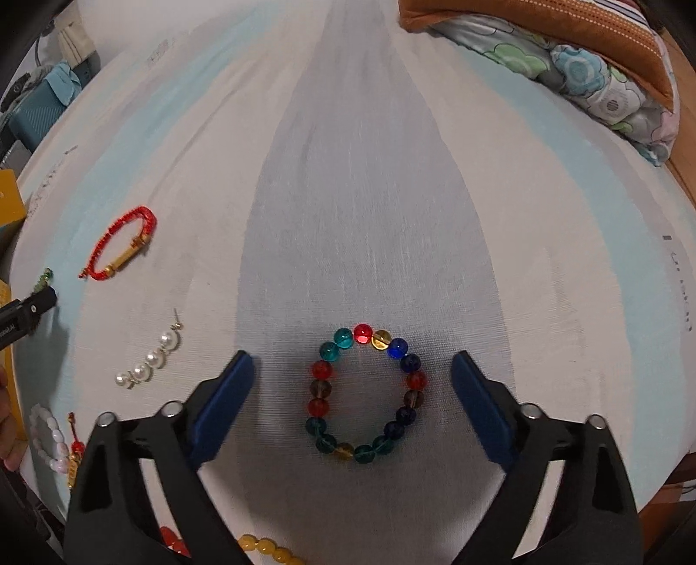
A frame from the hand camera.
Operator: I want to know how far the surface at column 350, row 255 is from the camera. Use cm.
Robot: approximately 14.6 cm
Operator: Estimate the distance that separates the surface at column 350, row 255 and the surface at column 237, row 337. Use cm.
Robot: approximately 7.4 cm
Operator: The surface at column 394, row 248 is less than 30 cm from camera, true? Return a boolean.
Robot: true
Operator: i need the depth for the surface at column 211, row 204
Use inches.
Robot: approximately 6.2 in
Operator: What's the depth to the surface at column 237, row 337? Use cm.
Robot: approximately 12.5 cm
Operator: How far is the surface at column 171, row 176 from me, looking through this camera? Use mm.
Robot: approximately 173 mm
